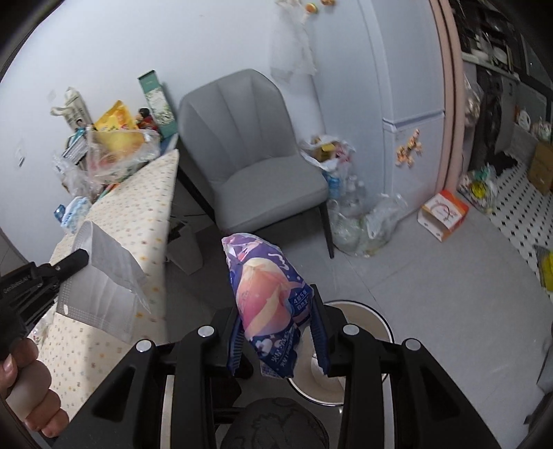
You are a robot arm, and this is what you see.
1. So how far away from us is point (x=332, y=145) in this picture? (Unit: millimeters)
1019 mm
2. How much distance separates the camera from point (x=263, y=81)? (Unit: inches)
29.2 in
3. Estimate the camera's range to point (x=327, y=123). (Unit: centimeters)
105.0 cm
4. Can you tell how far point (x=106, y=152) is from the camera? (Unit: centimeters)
40.6 cm
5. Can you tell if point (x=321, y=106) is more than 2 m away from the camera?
No
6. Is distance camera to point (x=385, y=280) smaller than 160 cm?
Yes
